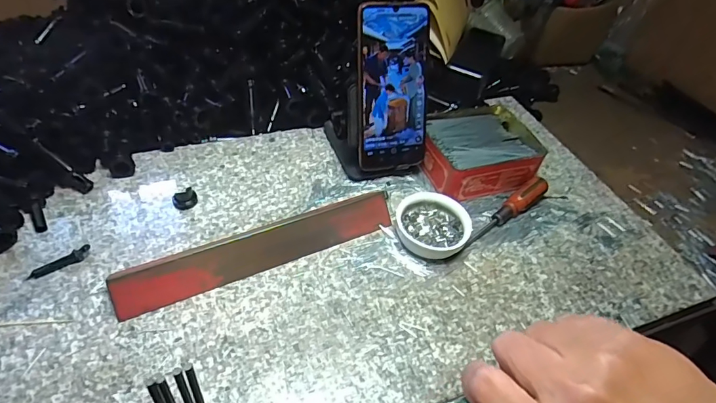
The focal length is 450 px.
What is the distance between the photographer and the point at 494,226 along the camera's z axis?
477 mm

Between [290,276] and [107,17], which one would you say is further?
[107,17]

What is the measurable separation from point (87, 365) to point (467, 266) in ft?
1.097

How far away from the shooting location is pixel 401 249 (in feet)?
1.458

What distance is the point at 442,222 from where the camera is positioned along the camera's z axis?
46.3cm

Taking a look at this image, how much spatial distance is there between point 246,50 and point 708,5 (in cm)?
76.1

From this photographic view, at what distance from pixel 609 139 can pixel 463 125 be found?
0.934 feet

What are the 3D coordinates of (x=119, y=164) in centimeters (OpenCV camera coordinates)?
(-25.0, -3.9, 46.2)

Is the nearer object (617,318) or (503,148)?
(617,318)

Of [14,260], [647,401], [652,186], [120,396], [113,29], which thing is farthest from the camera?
[652,186]

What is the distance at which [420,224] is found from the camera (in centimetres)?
46.4

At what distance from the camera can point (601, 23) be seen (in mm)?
800

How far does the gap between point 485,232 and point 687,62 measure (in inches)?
24.88

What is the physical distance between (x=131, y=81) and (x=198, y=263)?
264mm

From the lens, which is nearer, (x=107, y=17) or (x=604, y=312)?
(x=604, y=312)

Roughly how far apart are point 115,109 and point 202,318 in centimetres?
28.6

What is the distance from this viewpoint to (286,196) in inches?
18.89

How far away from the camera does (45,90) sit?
1.533 feet

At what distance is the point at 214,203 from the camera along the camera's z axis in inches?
18.15

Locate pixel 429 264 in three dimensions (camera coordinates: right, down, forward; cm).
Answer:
(6.9, 6.1, 43.6)

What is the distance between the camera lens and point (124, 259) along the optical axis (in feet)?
1.318

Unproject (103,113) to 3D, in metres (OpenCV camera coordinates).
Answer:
(-0.288, -0.100, 0.499)

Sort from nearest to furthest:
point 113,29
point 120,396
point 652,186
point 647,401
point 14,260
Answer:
point 647,401, point 120,396, point 14,260, point 113,29, point 652,186
